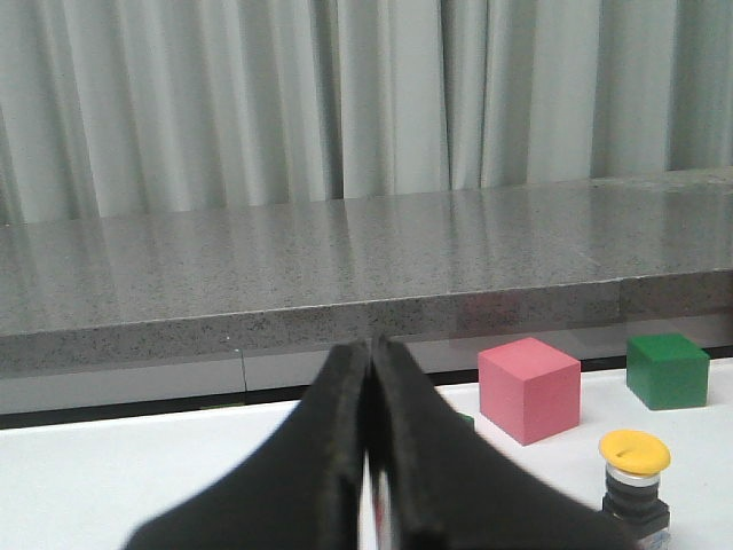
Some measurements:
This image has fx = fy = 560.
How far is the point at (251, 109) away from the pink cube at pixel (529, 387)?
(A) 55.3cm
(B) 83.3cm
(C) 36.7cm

B

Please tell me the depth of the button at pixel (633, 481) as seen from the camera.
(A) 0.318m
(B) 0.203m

A

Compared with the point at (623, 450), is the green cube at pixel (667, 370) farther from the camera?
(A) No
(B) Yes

B

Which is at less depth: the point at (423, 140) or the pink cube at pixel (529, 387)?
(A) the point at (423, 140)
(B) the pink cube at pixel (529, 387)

B

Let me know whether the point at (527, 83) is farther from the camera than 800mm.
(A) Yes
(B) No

A

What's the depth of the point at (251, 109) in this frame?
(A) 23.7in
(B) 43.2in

B

